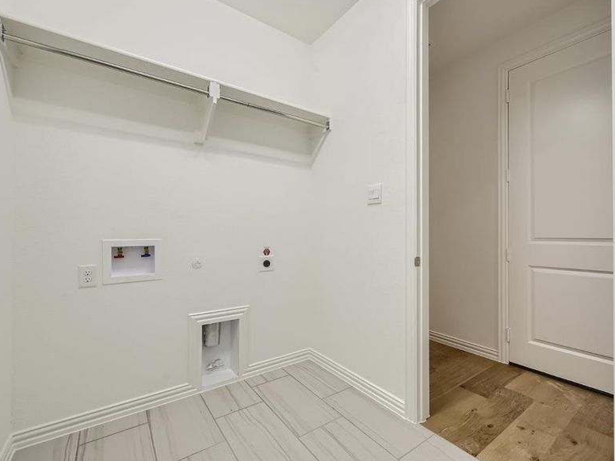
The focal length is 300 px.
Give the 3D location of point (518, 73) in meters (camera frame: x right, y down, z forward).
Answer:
(1.62, -1.21, 2.20)

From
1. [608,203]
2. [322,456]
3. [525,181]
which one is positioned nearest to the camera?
[322,456]

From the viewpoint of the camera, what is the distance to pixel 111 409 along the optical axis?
64.9 inches

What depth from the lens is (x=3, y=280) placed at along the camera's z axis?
1359mm

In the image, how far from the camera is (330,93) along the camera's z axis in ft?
7.22

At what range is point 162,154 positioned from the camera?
180cm

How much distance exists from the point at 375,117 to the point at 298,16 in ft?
3.24

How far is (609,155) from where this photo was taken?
1763 millimetres

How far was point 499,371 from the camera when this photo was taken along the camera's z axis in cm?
214

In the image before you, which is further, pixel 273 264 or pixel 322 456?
pixel 273 264

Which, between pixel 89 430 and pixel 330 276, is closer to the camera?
pixel 89 430

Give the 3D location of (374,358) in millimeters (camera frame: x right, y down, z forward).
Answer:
(418, 788, 1823)

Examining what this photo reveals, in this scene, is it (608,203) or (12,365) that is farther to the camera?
(608,203)

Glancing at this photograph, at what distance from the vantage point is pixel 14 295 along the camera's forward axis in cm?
145

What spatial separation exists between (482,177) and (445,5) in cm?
128

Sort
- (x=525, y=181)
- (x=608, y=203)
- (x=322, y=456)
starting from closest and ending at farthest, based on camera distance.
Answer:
1. (x=322, y=456)
2. (x=608, y=203)
3. (x=525, y=181)

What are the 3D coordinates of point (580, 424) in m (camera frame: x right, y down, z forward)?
(1.46, 1.03, 1.52)

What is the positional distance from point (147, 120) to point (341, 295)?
5.34 ft

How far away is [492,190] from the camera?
2354mm

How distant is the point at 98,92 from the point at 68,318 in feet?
3.86

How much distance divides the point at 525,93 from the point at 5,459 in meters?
3.66

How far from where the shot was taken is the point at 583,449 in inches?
53.1

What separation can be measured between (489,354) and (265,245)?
200cm
